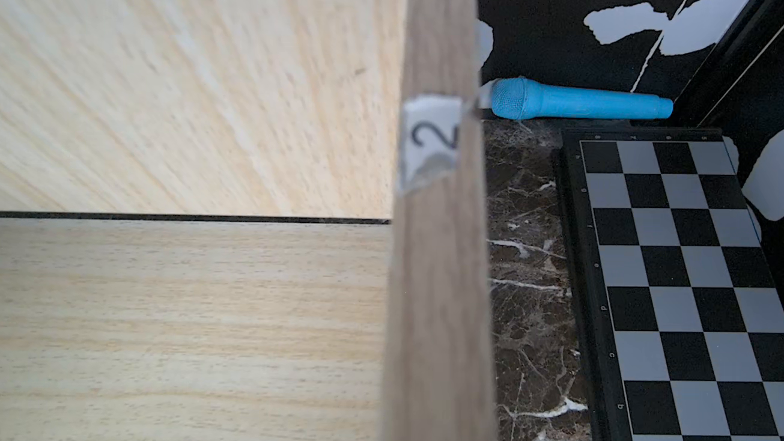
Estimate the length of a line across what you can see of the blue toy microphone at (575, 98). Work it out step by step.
True size ≈ 22.6 cm
Endpoints: (491, 98), (665, 98)
Apparent size = 665 - 491 = 174 px
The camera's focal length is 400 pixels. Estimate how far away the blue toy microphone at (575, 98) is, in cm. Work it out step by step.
Distance = focal length * true size / apparent size = 400 * 22.6 / 174 = 52.0 cm
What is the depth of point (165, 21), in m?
0.09
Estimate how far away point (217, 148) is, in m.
0.12
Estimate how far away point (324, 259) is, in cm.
17.6
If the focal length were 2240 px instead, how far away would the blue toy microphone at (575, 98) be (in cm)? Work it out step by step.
Distance = focal length * true size / apparent size = 2240 * 22.6 / 174 = 290.9 cm
